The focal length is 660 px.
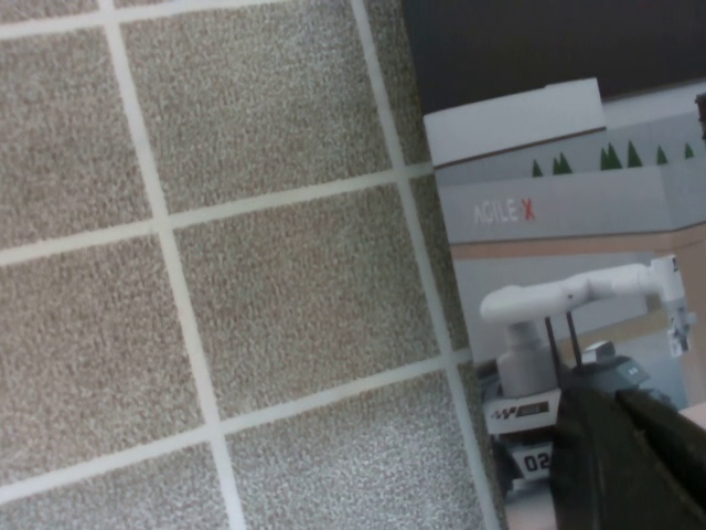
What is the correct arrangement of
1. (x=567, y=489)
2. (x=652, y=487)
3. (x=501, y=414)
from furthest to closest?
(x=501, y=414) > (x=567, y=489) > (x=652, y=487)

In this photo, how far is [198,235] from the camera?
0.117 meters

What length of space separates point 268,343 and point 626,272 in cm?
7.6

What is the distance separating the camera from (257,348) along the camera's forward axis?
0.387ft

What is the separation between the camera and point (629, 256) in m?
0.140

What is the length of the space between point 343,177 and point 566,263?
50 mm

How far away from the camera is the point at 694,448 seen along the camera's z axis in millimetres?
90

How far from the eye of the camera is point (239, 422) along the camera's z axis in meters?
0.116

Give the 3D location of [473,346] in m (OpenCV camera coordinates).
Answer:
(0.024, 0.014, 0.130)

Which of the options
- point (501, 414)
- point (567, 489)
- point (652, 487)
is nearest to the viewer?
point (652, 487)

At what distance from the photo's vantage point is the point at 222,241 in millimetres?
118

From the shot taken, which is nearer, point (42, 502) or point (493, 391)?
point (42, 502)

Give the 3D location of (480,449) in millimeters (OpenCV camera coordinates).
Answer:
(25, 34, 128)

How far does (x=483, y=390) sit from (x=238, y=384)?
47 mm

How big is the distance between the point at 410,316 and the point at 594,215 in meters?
0.046

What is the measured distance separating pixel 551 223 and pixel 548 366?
3.0 cm

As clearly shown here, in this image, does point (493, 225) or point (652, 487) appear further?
point (493, 225)

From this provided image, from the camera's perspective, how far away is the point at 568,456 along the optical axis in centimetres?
10.4

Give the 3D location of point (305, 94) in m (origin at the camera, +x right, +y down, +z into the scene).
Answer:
(-0.008, -0.033, 0.124)

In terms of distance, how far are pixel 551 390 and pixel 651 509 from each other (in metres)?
0.062

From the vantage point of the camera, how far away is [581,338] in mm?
137

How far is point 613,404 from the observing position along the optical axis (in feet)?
0.340

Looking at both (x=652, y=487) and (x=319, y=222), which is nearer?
(x=652, y=487)
